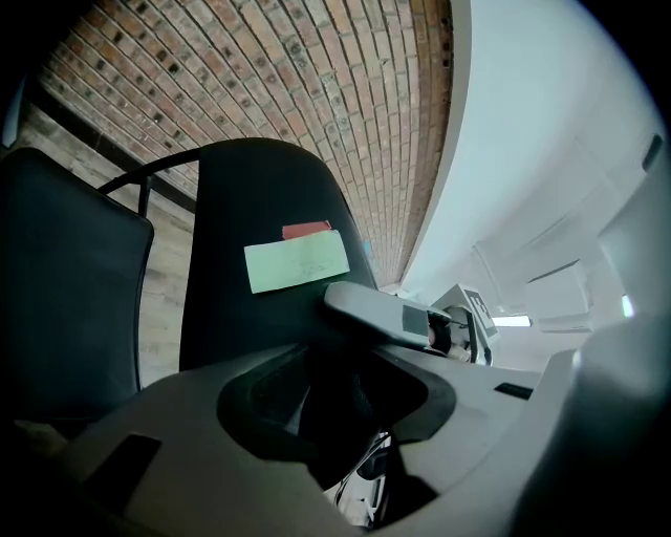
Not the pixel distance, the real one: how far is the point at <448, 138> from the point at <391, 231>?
Straight line: 95 cm.
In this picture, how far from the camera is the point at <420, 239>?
About 156 cm.
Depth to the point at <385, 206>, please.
About 111 cm.
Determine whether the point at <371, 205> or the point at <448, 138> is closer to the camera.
The point at <448, 138> is nearer the lens.
